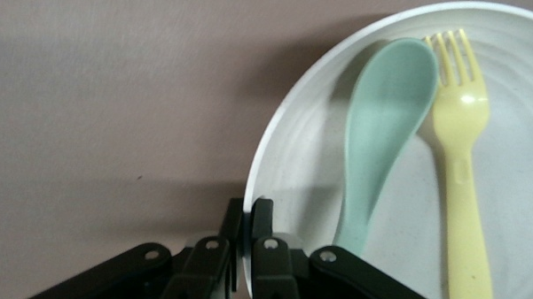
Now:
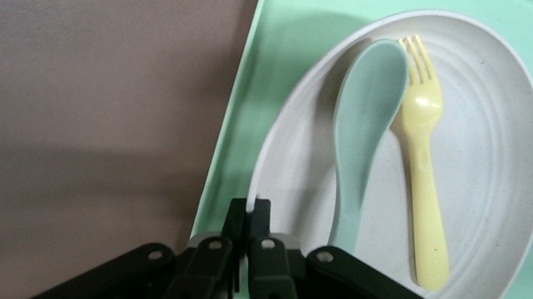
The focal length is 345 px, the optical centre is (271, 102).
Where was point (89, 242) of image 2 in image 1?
out of view
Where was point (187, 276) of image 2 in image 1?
on the gripper
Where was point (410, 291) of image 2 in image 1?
on the gripper
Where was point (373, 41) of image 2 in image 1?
moved
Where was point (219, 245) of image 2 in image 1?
on the gripper
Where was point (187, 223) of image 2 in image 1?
out of view
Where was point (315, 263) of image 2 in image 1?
on the gripper
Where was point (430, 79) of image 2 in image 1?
moved
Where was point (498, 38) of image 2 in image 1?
out of view
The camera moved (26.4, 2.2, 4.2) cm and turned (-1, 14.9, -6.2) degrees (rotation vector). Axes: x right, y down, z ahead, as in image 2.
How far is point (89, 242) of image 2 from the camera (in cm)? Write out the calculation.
Match in image 1: out of view, so can't triangulate
Depth: about 19.2 cm
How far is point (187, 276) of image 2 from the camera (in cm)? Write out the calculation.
Match in image 1: it moves with the camera, so can't triangulate
Depth: about 9.4 cm
